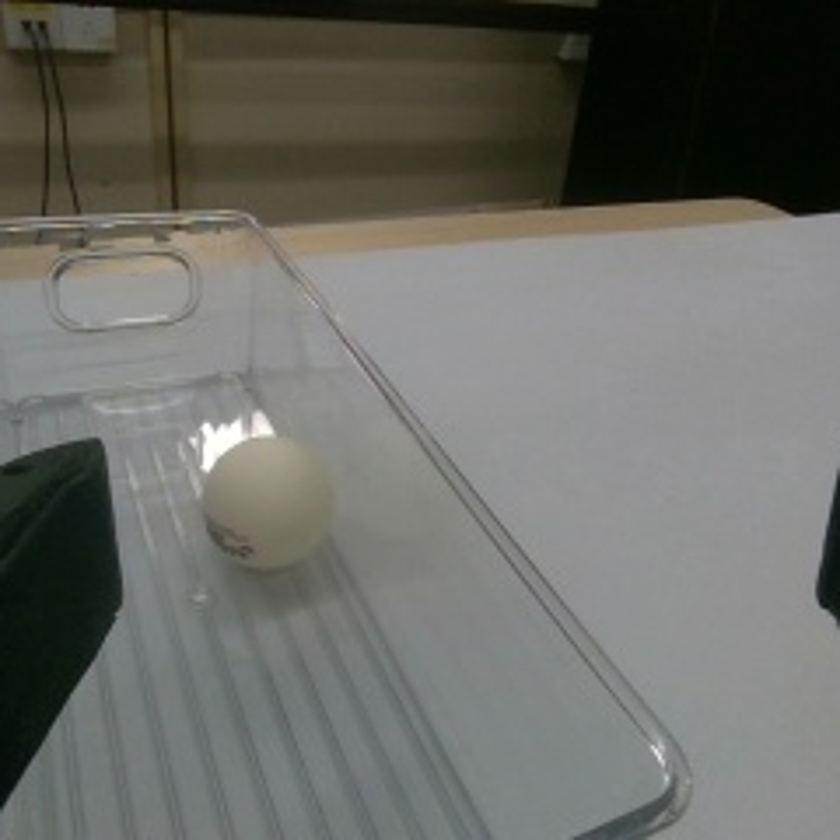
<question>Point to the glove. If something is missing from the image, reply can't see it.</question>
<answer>can't see it</answer>
<question>Point to a ball. If something is missing from the image, reply can't see it.</question>
<answer>(267, 502)</answer>
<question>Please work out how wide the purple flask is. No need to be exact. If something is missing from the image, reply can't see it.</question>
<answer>can't see it</answer>
